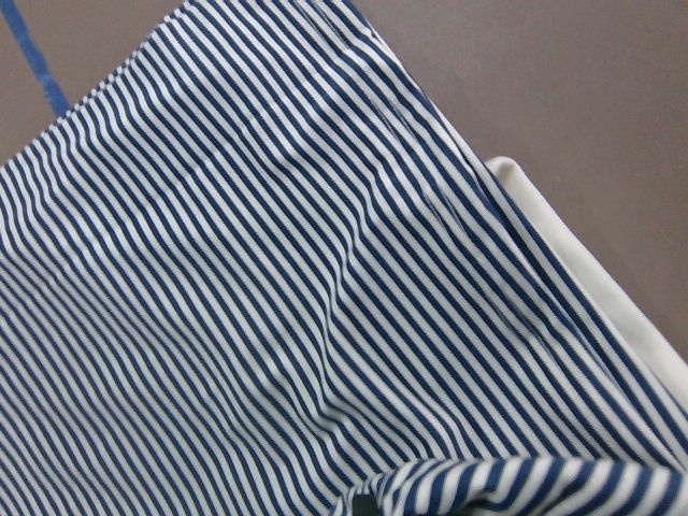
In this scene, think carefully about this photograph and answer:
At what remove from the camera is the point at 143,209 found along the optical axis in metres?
0.258

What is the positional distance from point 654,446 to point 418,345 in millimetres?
98

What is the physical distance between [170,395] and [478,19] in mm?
232

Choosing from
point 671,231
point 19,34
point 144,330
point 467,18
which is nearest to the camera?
point 671,231

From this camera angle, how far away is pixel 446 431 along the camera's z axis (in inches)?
8.30

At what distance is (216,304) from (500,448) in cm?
14.3

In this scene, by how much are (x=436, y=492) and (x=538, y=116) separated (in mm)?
160

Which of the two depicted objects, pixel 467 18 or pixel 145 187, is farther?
pixel 145 187

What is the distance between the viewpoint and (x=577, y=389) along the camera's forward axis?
0.662 feet

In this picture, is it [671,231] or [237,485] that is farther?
[237,485]

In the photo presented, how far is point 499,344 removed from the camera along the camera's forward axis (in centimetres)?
21.2

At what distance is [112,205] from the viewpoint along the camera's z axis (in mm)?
262

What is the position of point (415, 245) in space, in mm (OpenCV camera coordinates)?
(31, -5, 219)

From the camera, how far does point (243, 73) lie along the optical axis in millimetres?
250

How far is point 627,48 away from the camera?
0.212 meters

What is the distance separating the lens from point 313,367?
229 mm

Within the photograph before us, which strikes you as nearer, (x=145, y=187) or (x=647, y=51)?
(x=647, y=51)

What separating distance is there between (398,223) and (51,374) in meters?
0.202

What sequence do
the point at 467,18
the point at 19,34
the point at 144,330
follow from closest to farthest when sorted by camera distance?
the point at 467,18
the point at 144,330
the point at 19,34

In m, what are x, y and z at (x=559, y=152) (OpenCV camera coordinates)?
(0.092, -0.045, 0.213)

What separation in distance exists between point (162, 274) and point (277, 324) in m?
0.066

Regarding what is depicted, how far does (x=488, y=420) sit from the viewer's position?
0.209 m

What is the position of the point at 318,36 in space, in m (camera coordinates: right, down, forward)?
(-0.013, -0.111, 0.249)
